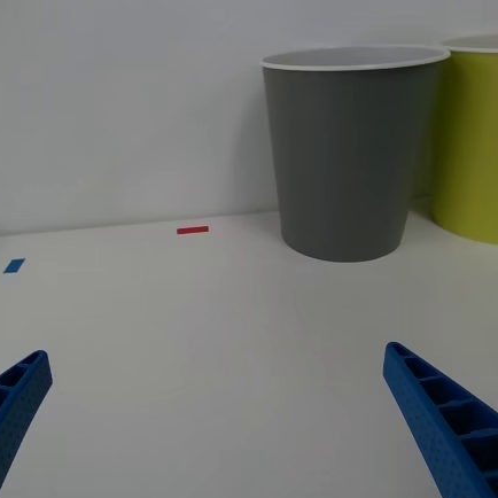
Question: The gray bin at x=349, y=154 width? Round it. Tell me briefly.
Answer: Around 17cm across.

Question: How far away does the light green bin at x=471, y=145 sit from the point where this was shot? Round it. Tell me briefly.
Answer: I'd say 53cm.

